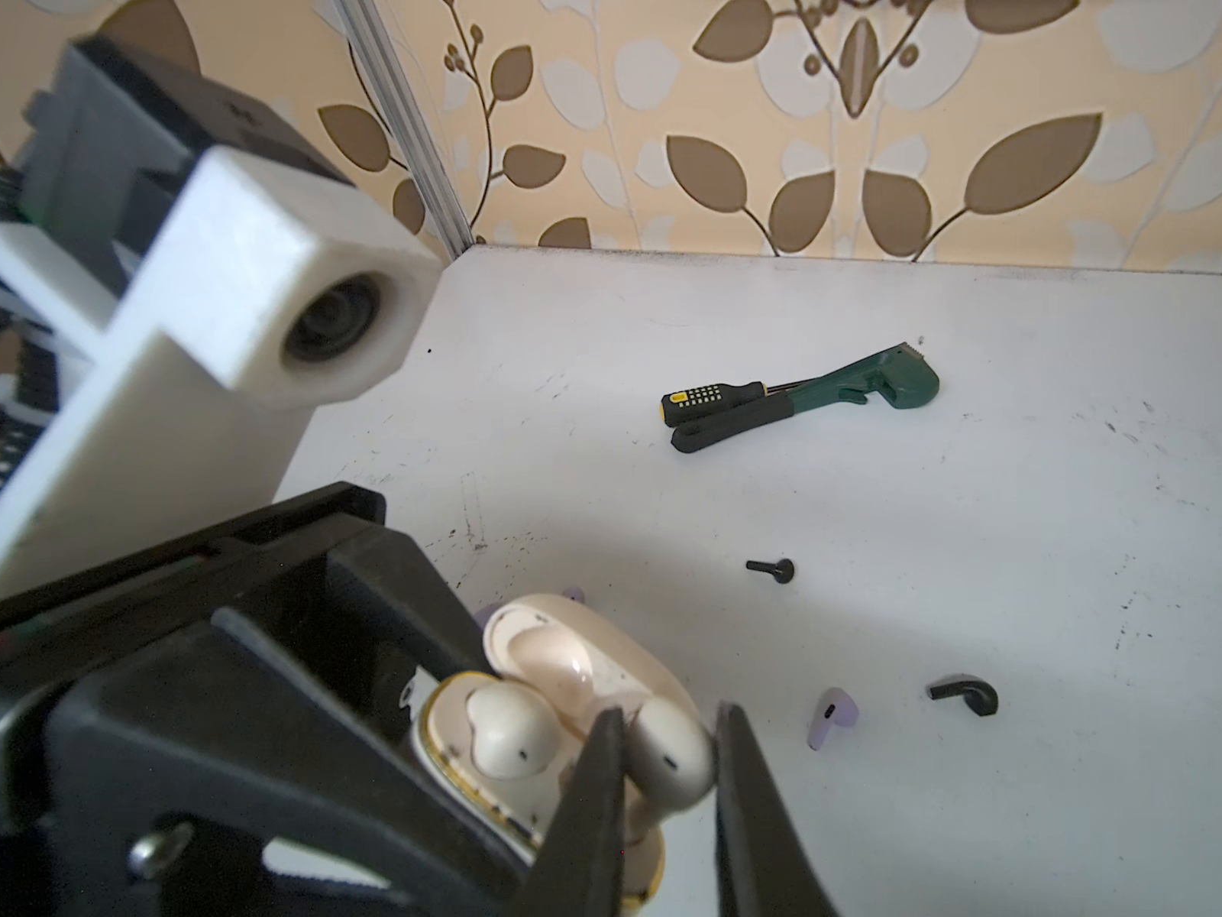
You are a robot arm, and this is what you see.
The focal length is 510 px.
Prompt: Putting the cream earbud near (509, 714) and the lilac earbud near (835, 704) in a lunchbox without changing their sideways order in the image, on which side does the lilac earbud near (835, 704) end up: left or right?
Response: right

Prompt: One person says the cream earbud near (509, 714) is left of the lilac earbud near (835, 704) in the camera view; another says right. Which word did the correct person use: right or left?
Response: left

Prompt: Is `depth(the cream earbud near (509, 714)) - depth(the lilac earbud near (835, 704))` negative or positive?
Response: negative

